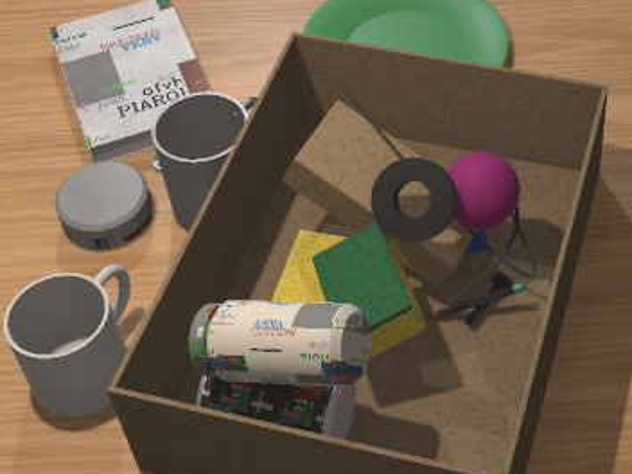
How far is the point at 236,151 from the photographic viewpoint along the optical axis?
3.638ft

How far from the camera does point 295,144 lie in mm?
1261

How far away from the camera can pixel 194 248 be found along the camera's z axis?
3.493 ft

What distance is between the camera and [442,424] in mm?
1055

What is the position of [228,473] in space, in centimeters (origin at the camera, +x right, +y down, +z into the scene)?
(-6.6, 18.1, 101.4)

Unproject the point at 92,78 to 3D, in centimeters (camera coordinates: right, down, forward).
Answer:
(-22.6, -16.2, 131.9)

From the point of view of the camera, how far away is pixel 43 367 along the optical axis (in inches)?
41.07

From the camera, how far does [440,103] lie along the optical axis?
1198 mm

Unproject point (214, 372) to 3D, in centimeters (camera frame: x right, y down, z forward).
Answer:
(-7.5, 10.2, 99.1)

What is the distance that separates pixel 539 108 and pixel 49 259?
0.471m

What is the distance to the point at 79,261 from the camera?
3.953 ft

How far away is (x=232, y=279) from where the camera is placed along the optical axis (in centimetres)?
116.7

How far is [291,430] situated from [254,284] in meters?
0.253

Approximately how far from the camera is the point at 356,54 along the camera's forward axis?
1.185m
